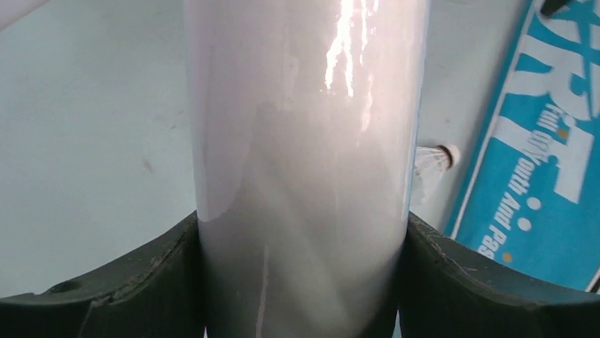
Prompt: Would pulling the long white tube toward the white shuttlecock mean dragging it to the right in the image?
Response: yes

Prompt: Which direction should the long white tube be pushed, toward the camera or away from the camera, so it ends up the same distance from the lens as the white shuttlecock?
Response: away from the camera

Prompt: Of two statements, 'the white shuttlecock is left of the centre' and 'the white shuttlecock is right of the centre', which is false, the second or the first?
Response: the first

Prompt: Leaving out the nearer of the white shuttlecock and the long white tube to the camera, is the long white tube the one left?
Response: no

